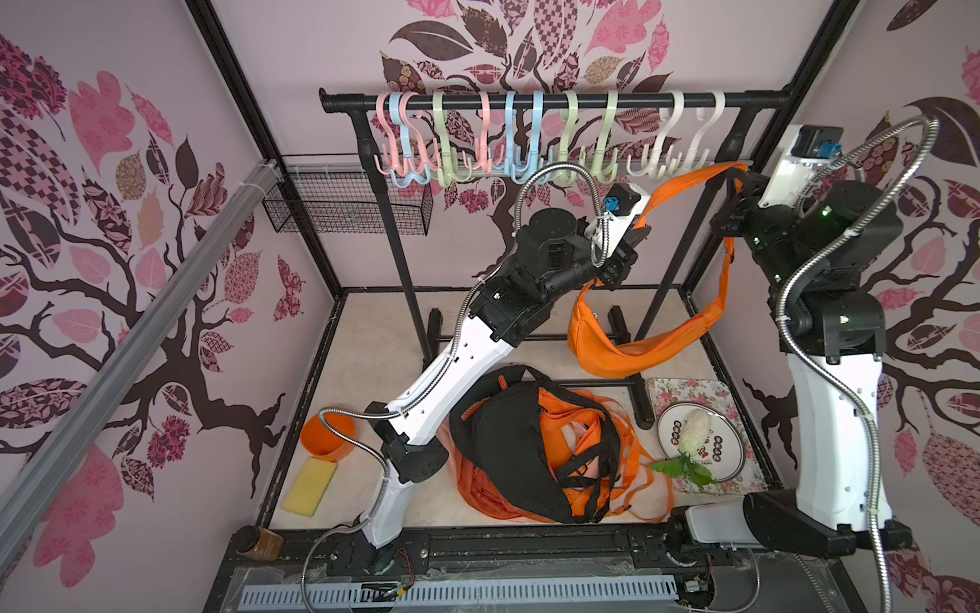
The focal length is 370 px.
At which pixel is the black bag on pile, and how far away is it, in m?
(547, 447), 0.865 m
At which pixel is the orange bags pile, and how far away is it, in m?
(519, 449), 0.774 m
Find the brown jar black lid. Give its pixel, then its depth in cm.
(250, 542), 67.3 cm
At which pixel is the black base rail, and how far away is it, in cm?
(621, 548), 75.9 cm
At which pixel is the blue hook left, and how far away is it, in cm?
(395, 100), 51.1 cm
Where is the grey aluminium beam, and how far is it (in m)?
(97, 392), 0.496 m
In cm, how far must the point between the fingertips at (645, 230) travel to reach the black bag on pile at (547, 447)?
53.7
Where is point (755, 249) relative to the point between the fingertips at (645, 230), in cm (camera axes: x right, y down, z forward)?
9.4, 5.1, -10.7
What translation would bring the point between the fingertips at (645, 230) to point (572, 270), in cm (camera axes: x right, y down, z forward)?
-12.4, 7.2, -7.0
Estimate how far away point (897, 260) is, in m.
0.63
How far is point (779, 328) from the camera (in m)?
0.40
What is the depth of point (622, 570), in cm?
72.9
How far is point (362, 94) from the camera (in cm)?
52.2
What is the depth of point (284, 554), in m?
0.76
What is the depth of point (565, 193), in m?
1.04
